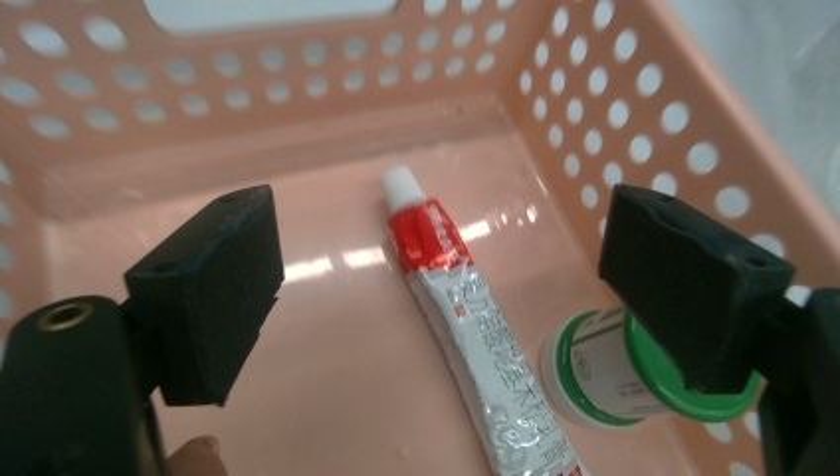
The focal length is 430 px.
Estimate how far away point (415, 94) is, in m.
0.189
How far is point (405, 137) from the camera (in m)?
0.190
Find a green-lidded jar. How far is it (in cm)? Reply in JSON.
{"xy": [597, 383], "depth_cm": 13.1}
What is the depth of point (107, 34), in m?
0.126
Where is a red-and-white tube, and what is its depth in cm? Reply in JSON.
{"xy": [466, 328], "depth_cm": 14.5}
